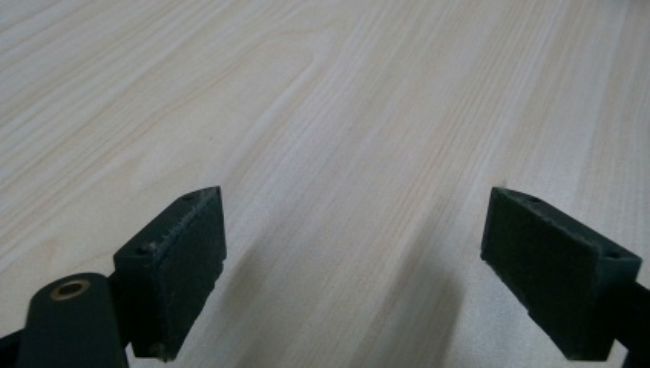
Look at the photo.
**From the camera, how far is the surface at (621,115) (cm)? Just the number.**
14.6

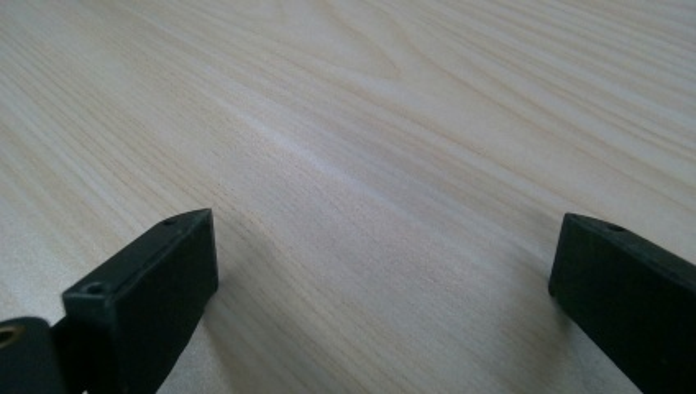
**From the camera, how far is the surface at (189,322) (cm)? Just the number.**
7.1

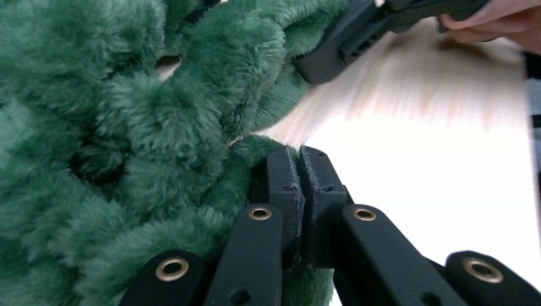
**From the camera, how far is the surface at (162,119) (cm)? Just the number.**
7.7

